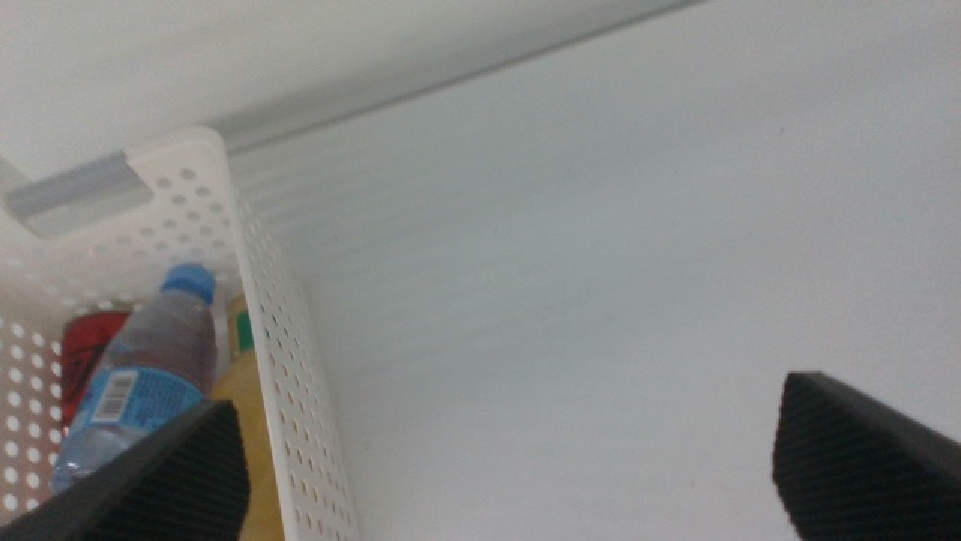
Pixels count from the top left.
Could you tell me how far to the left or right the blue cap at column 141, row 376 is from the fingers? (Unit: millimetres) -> 186 millimetres left.
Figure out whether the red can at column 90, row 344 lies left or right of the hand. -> Left.
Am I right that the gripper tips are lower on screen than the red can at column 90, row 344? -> Yes.
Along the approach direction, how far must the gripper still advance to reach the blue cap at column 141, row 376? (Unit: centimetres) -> About 22.3 centimetres.
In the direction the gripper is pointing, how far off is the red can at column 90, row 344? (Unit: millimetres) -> About 300 millimetres.
